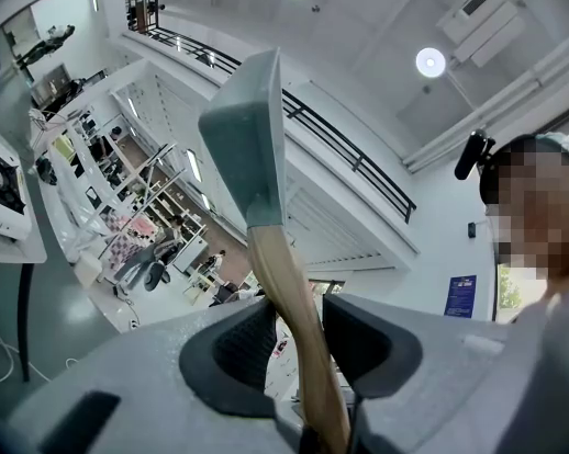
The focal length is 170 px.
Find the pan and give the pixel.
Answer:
(249, 140)

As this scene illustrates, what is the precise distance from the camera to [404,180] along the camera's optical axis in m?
2.74

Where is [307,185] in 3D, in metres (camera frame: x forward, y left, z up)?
(1.890, -0.262, 0.485)

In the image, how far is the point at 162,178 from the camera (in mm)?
5276

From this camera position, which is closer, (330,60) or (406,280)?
(406,280)

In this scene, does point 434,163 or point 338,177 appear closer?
point 338,177

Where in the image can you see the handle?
(287, 310)

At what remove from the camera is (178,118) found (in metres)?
2.81

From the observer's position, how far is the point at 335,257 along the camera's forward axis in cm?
356.5

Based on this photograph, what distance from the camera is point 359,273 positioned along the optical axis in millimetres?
2847

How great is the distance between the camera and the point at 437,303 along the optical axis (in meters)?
1.24

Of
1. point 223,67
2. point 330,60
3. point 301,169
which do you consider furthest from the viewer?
point 330,60

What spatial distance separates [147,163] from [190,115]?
1904 mm

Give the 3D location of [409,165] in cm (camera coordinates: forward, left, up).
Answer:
(284.7, -267.1, 131.2)

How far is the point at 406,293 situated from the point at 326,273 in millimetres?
2371

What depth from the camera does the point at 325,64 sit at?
2.52 meters

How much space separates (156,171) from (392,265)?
757.2cm

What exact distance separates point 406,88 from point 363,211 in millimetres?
2918

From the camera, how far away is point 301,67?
2696mm
